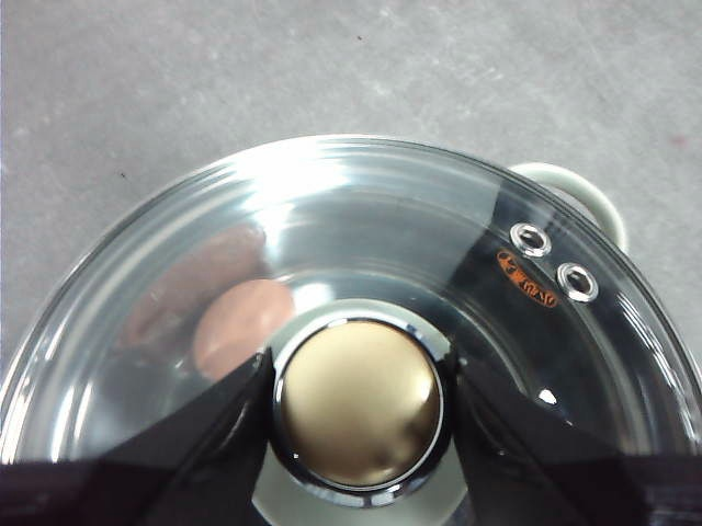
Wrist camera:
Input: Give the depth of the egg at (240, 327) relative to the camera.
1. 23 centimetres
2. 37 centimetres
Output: 1
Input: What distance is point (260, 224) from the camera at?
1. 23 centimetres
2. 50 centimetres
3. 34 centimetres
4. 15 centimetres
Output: 1
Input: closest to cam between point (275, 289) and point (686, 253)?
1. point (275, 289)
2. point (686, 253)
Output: 1
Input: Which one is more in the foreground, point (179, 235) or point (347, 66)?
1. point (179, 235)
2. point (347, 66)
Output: 1
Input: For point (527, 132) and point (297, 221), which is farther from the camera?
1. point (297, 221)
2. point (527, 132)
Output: 2
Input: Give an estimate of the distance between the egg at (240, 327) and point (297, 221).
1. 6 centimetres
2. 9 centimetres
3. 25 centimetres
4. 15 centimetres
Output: 1
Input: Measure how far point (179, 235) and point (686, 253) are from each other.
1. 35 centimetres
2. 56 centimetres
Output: 1
